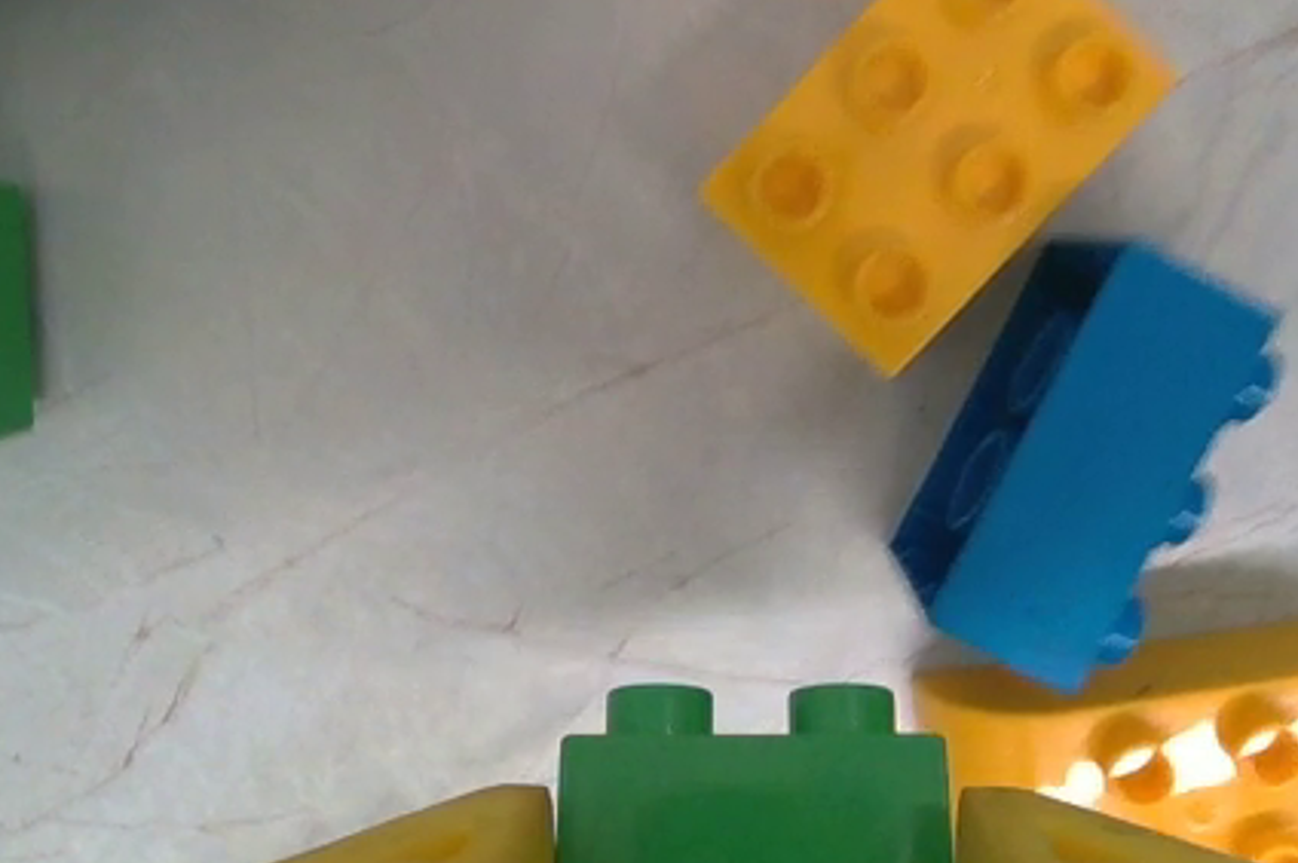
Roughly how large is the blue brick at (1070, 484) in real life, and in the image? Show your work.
True size ≈ 4.6 cm
Edges: (984, 649), (1184, 270)
Size in pixels = √((1184 − 984)² + (649 − 270)²) = 429 px
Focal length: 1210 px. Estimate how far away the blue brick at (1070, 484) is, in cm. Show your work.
Depth = focal length × true size / size in pixels = 1210 × 4.6 / 429 = 13.0 cm
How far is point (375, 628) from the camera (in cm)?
16.3
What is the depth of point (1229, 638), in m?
0.16
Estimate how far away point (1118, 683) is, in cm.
15.3
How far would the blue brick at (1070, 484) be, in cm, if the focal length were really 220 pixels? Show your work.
Depth = focal length × true size / size in pixels = 220 × 4.6 / 429 = 2.4 cm
